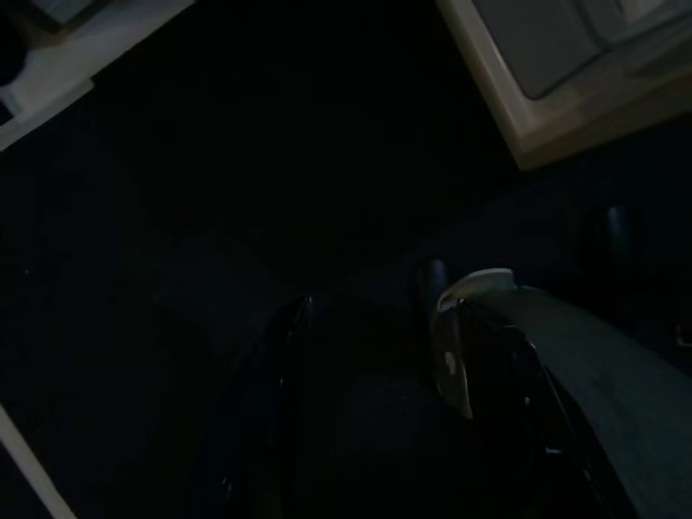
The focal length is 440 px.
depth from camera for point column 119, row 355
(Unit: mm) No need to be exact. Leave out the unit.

602

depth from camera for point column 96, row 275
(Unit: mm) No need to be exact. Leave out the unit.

595

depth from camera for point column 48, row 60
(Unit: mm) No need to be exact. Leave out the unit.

561

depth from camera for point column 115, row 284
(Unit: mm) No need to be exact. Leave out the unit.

597

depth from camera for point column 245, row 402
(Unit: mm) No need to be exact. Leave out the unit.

72

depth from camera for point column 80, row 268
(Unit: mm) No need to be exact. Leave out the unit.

593

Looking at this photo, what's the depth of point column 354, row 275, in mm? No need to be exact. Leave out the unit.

588

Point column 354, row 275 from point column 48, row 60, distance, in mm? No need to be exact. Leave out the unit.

480

